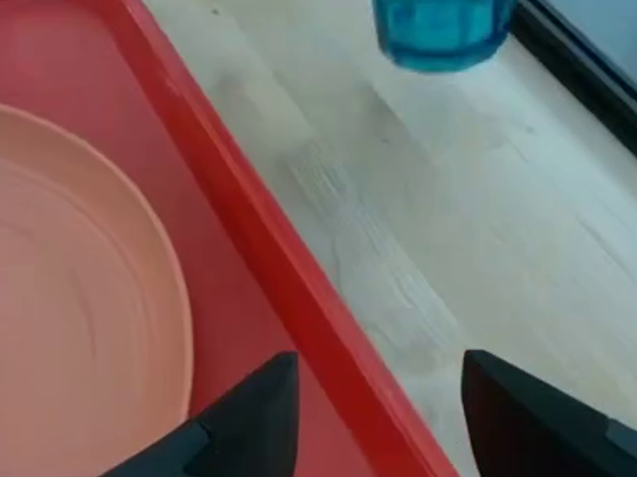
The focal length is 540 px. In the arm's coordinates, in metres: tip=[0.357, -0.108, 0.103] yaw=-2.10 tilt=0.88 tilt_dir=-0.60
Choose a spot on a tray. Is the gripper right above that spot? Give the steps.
Tray: at (51, 47)
Where the gripper would land: (330, 468)
Offset right in the image ≈ -0.151 m
Offset up in the image ≈ 0.215 m
Image right, in the arm's axes = (cos(yaw), sin(yaw)) = (cos(-2.10), sin(-2.10)) = (-0.505, -0.863)
Image up, in the arm's axes = (-sin(yaw), cos(yaw)) = (0.863, -0.505)
Move = offset right · image right + offset up · image up = -0.151 · (-0.505, -0.863) + 0.215 · (0.863, -0.505) = (0.262, 0.022) m
Goal = tip + move = (0.357, -0.108) + (0.262, 0.022) = (0.619, -0.086) m
Distance to move = √(0.262² + 0.022²) = 0.263 m
Lined up (within 0.02 m)? 0.263 ≥ 0.02, so no
